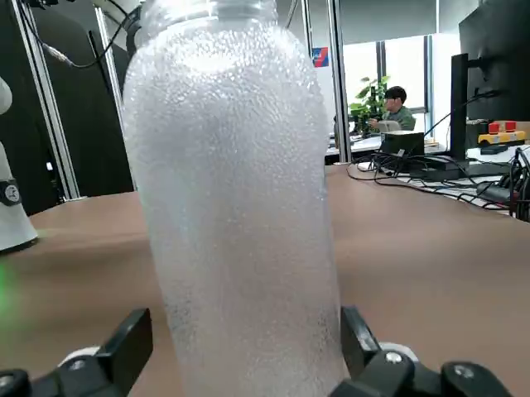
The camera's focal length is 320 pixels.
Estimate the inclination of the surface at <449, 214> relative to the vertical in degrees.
90
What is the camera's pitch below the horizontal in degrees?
12
